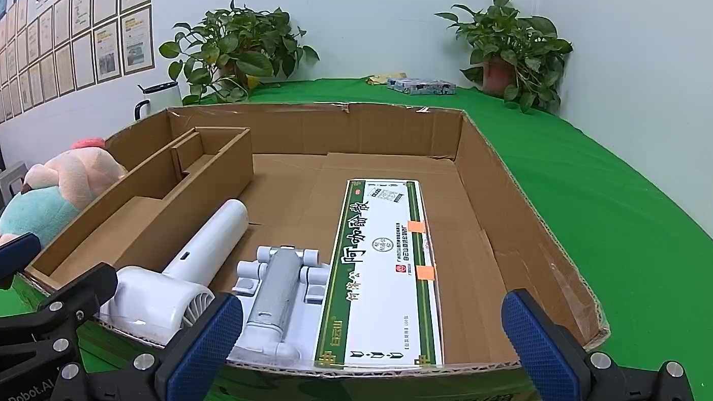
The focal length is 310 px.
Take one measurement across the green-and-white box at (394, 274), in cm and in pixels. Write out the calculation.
Real size: about 5.8 cm
Edge pixels: (330, 274), (434, 274)
Size in the image = 434 - 330 = 104 px
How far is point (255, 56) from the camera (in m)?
0.862
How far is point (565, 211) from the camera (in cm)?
33.3
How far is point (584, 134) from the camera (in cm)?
69.7
